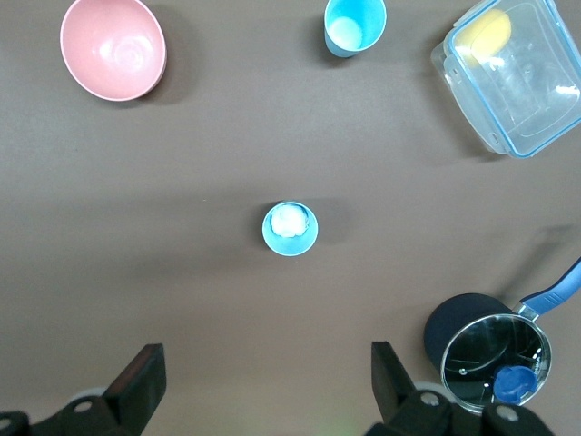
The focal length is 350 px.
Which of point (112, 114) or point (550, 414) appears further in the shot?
point (550, 414)

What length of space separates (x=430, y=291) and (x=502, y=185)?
0.208m

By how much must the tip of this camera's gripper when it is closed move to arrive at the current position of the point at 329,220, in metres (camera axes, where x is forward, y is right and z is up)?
(0.406, 0.069, 0.058)

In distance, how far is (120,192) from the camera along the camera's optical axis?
55.4 centimetres

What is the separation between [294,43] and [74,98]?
0.339 m

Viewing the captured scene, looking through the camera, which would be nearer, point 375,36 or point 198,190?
point 375,36

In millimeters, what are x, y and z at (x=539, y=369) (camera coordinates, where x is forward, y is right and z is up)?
(553, 393, -238)

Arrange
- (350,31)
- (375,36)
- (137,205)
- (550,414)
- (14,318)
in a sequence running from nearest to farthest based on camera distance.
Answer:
(375,36), (350,31), (137,205), (14,318), (550,414)

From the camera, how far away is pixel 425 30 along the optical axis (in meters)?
0.513

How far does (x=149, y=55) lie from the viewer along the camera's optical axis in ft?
1.657

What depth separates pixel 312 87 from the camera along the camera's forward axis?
526mm

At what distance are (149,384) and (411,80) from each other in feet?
1.749

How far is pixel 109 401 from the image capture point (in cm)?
11.2

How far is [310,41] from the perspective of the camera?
51.3 centimetres

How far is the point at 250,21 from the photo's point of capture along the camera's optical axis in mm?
505

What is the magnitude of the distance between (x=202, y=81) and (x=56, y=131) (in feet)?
0.781

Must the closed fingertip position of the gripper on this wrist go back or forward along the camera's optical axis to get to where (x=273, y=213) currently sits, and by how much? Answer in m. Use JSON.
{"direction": "forward", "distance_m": 0.385}

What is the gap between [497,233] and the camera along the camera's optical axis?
22.81 inches

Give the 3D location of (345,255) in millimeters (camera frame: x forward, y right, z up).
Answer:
(583, 87, -60)

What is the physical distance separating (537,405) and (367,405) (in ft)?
1.050

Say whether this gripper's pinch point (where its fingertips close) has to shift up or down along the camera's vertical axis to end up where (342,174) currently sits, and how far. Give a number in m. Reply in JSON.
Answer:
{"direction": "up", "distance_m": 0.130}

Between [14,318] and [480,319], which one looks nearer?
[480,319]

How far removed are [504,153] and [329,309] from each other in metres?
0.380

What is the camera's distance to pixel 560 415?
2.152 feet

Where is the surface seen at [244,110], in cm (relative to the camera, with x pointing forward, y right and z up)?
(53.1, -7.3, 16.5)

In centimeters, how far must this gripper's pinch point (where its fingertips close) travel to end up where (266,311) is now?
44.9

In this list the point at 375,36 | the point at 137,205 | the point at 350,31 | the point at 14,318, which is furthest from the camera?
the point at 14,318
